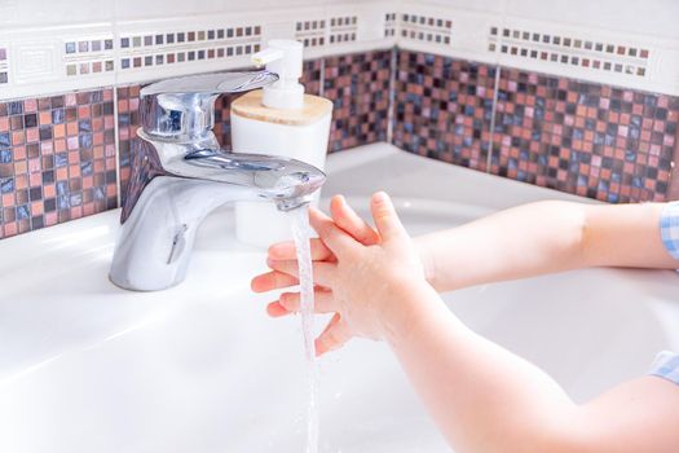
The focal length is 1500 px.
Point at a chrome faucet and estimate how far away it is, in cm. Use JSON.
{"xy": [190, 177], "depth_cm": 103.9}
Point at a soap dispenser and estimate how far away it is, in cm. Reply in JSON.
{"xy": [278, 135], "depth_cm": 112.8}
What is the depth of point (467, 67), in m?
1.342
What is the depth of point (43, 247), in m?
1.114
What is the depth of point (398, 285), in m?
0.956
